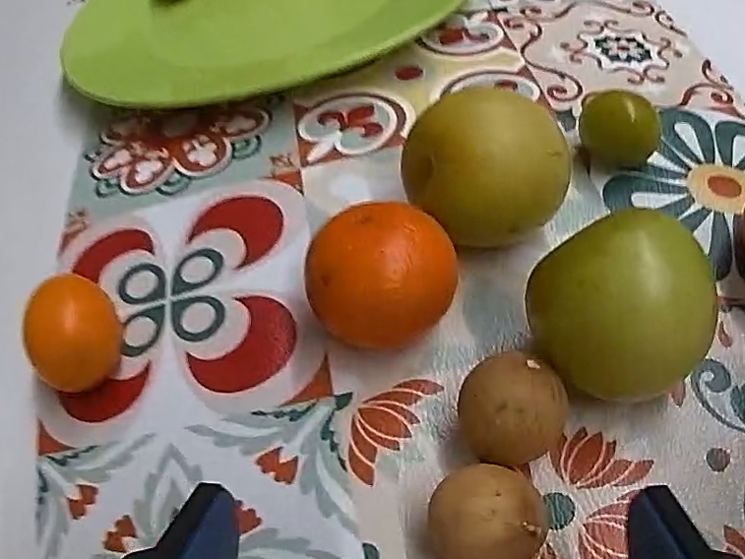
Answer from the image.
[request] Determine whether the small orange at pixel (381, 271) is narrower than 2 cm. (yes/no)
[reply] No.
